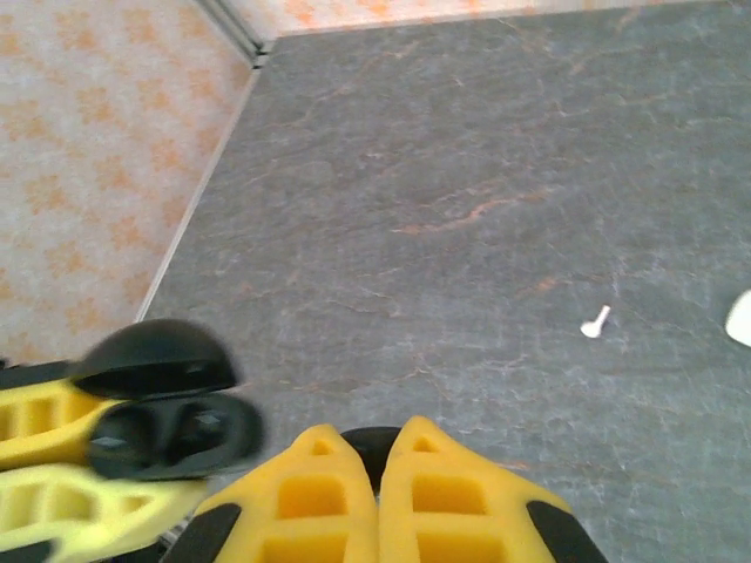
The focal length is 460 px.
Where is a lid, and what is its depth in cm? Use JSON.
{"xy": [162, 357], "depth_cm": 11.5}
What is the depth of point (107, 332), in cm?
73.2
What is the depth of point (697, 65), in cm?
45.6
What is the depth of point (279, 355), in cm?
55.1
